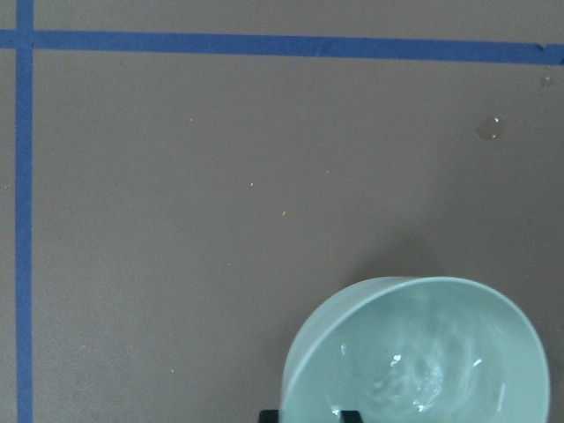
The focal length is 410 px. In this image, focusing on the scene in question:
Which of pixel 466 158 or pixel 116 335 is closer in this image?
pixel 466 158

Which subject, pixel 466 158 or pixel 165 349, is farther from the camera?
pixel 165 349

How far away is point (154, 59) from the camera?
22.1cm

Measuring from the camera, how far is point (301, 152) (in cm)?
22.0

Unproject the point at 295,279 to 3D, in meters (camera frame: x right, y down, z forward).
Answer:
(0.008, 0.037, 0.227)

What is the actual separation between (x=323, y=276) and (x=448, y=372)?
80mm

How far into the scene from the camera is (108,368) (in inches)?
9.49

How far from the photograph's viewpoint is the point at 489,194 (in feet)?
0.705

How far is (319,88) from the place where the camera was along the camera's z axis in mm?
216

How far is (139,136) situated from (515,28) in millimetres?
204

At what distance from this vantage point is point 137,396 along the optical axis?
24.1 centimetres

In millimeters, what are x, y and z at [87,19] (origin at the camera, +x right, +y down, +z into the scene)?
(-106, -105, 221)

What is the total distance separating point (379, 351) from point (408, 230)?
65 mm

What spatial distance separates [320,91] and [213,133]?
61 mm

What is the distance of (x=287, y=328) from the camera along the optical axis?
0.230 m

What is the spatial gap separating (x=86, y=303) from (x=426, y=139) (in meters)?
0.212

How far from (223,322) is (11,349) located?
0.131 m

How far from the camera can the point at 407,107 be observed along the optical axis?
0.700ft

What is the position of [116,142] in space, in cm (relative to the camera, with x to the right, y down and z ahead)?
(-9.2, -3.9, 22.7)

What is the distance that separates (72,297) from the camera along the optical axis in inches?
9.38
